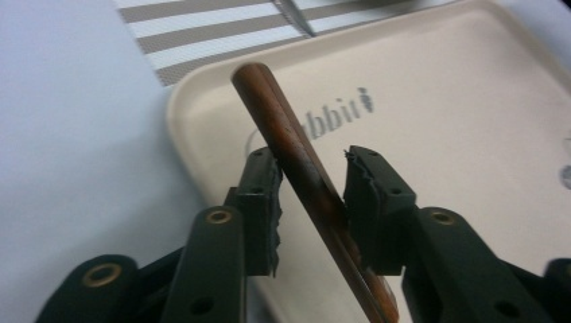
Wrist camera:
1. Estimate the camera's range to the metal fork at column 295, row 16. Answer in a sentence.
The metal fork at column 295, row 16 is at a depth of 20.9 cm.
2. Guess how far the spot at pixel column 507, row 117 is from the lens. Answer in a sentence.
From the viewpoint of this photo, the spot at pixel column 507, row 117 is 24.5 cm away.
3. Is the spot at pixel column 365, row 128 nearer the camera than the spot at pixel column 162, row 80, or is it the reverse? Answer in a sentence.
Comparing the spot at pixel column 365, row 128 and the spot at pixel column 162, row 80, the smaller distance from the camera belongs to the spot at pixel column 162, row 80.
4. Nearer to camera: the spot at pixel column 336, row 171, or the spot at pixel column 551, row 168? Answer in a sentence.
Between the spot at pixel column 336, row 171 and the spot at pixel column 551, row 168, the one more in the foreground is the spot at pixel column 336, row 171.
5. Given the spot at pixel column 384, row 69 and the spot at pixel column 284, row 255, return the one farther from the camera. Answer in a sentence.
Of the pair the spot at pixel column 384, row 69 and the spot at pixel column 284, row 255, the one farther out is the spot at pixel column 384, row 69.
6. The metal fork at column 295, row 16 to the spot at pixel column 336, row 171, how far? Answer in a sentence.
The vector from the metal fork at column 295, row 16 to the spot at pixel column 336, row 171 has a length of 12.1 cm.
